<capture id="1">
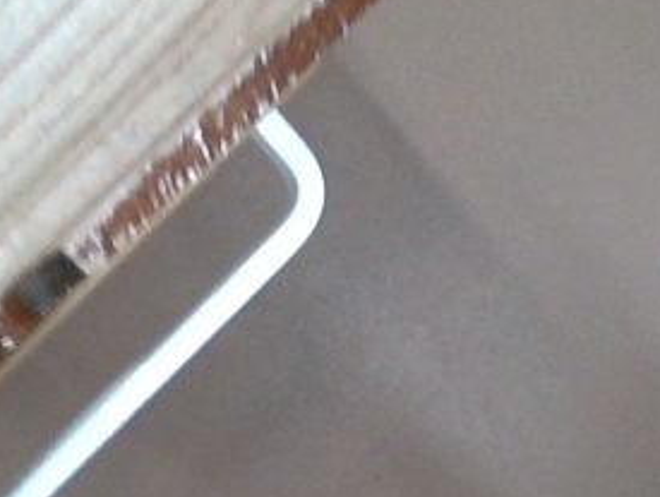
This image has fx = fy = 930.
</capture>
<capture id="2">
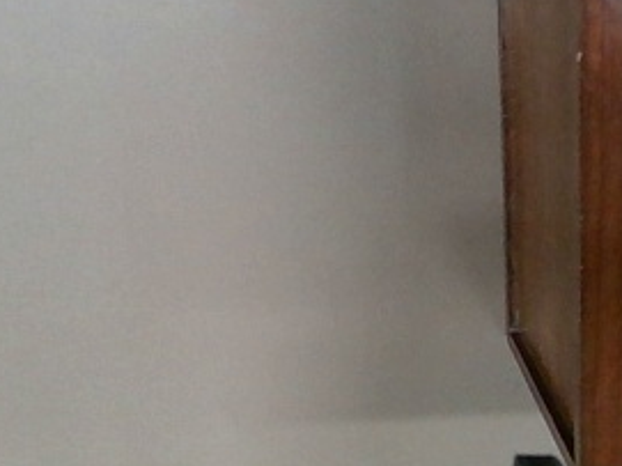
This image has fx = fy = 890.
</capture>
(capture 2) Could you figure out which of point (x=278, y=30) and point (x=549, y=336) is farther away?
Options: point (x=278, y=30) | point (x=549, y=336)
point (x=278, y=30)
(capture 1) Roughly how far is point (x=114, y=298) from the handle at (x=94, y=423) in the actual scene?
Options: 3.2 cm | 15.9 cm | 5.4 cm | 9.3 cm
15.9 cm
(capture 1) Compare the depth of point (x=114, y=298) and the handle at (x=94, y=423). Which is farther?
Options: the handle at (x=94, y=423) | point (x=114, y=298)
point (x=114, y=298)
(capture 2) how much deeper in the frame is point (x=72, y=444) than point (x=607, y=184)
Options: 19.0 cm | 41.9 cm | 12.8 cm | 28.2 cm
28.2 cm
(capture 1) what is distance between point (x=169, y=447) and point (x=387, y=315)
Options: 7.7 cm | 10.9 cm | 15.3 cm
10.9 cm
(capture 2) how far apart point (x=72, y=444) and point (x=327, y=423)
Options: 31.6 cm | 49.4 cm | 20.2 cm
20.2 cm
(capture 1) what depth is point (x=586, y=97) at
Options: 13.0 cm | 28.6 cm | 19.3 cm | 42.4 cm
42.4 cm
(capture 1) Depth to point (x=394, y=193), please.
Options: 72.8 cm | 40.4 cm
40.4 cm
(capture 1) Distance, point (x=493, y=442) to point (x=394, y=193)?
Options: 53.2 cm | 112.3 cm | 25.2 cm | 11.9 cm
11.9 cm
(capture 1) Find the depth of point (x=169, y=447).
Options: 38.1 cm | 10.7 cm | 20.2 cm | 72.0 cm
38.1 cm
